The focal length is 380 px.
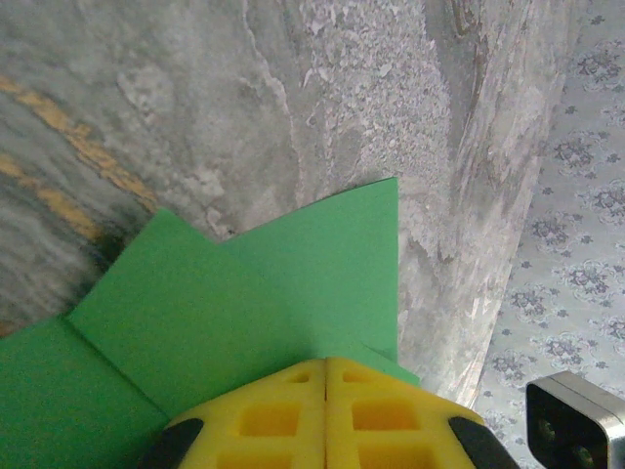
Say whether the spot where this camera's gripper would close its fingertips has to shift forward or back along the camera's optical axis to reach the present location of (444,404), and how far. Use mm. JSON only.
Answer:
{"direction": "back", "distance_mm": 26}

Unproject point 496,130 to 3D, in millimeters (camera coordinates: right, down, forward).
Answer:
(101, -59, 214)

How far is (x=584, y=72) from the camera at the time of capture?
1.711 ft

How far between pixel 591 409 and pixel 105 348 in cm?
19.0

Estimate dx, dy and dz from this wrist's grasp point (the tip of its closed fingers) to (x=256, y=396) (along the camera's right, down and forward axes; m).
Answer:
(-0.013, -0.005, -0.022)

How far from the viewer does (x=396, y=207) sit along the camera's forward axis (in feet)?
0.384

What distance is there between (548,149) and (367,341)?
0.563 metres

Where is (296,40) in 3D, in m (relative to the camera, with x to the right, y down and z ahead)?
(-0.004, -0.033, 0.065)

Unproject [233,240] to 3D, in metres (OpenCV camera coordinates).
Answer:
(-0.014, 0.001, 0.065)

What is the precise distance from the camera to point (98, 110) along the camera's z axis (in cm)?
4.2

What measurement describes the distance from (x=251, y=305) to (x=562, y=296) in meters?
0.636

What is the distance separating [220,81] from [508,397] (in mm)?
727

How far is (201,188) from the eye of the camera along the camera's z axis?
5.7cm

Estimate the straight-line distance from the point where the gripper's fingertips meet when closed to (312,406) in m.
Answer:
0.027

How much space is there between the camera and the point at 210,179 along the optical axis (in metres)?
0.058

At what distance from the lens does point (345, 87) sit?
8.0cm

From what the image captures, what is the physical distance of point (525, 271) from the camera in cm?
59.4

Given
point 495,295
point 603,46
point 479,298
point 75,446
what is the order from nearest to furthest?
point 75,446 < point 479,298 < point 495,295 < point 603,46

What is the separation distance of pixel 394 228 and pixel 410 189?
1.7 cm

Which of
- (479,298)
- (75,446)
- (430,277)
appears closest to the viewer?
(75,446)

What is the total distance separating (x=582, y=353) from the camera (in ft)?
1.859

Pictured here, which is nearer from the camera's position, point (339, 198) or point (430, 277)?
point (339, 198)

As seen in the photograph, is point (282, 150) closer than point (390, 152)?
Yes

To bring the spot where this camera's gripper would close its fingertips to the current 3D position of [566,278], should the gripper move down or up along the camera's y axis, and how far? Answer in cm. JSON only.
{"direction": "down", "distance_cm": 3.0}

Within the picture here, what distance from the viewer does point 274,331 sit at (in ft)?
0.247

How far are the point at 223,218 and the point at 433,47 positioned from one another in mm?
88

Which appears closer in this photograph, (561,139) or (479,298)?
(479,298)
